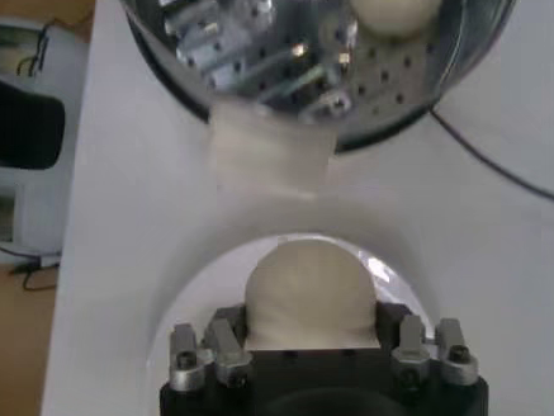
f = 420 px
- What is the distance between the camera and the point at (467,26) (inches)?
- About 13.5 in
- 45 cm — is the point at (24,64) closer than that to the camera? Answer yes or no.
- No
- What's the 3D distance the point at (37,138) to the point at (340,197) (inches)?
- About 30.0 in
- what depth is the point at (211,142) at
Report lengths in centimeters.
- About 28.2 cm
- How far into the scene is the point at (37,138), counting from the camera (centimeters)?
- About 94.1 cm
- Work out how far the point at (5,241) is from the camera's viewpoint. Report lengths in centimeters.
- About 97.6 cm
